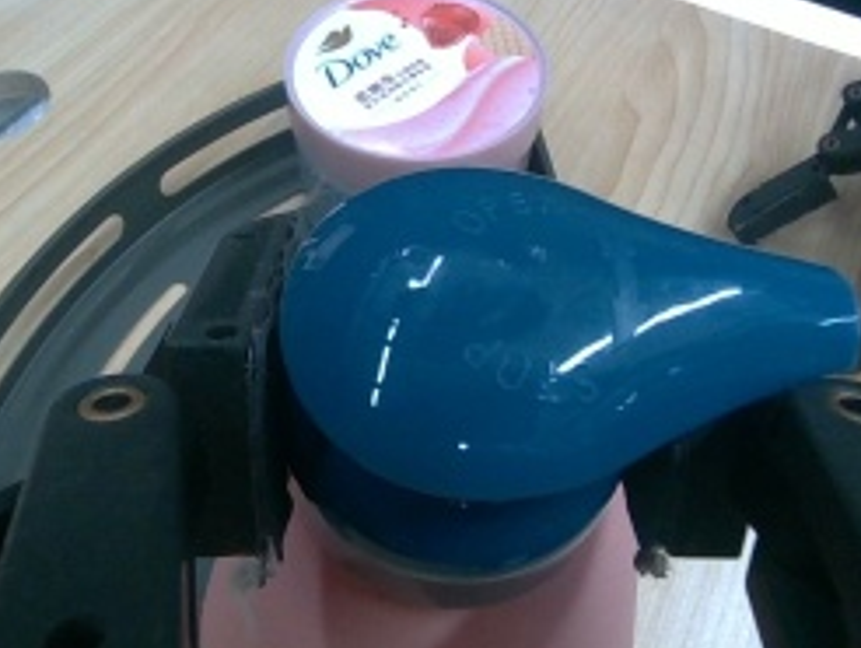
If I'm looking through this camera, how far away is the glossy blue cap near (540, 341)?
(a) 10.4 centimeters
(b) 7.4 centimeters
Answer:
(b)
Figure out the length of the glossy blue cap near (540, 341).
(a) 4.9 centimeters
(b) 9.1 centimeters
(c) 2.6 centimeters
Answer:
(a)
